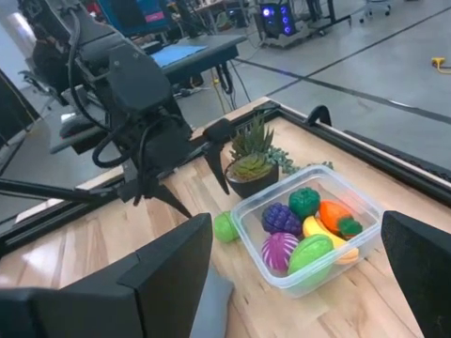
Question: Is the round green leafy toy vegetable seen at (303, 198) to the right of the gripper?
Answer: yes

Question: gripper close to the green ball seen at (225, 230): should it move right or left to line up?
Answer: left

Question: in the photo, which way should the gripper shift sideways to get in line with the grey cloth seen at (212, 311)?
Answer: left

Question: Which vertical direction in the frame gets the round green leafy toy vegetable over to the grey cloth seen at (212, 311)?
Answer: down

